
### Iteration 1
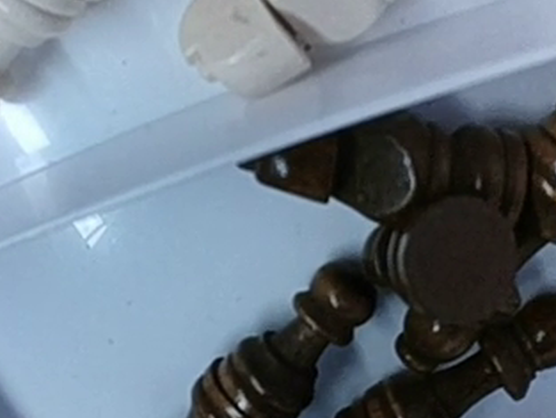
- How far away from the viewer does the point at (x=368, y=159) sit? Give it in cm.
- Its depth is about 7.7 cm.

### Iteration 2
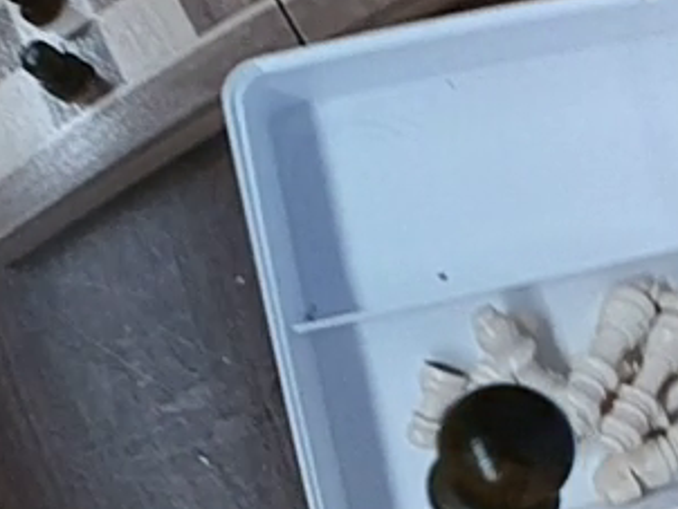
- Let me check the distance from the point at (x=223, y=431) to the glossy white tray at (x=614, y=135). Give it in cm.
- 17.1 cm
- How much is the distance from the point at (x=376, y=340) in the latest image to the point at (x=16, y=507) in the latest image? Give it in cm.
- Looks like 15.6 cm.
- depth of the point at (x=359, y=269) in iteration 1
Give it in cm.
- Approximately 9.7 cm.

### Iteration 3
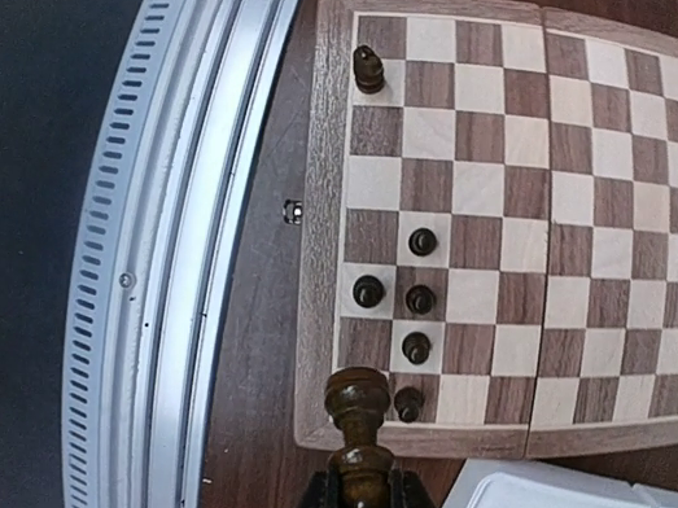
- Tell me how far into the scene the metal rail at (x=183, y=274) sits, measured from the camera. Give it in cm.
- 28.2 cm from the camera.
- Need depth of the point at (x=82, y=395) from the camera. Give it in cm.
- Looks like 29.1 cm.
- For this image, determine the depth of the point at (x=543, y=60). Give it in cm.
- The point at (x=543, y=60) sits about 23.2 cm away.
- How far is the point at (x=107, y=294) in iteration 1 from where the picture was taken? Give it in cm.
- Roughly 10.1 cm from the viewpoint.
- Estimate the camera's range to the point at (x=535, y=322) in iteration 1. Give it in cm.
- Maybe 9.2 cm.
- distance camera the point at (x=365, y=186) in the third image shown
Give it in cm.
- That's 24.6 cm.
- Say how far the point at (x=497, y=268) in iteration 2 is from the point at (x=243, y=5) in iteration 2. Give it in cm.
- It's about 12.3 cm.
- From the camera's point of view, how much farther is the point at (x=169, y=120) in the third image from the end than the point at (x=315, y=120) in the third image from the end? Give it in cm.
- The point at (x=169, y=120) in the third image from the end is farther by 2.6 cm.
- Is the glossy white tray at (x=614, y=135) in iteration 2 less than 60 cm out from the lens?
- Yes
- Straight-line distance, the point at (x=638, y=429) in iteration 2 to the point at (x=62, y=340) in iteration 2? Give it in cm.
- Best guess: 20.4 cm.
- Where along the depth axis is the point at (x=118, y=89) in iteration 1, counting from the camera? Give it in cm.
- The point at (x=118, y=89) in iteration 1 sits about 8.8 cm away.
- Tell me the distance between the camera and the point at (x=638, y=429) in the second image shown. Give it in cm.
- 21.6 cm, roughly.
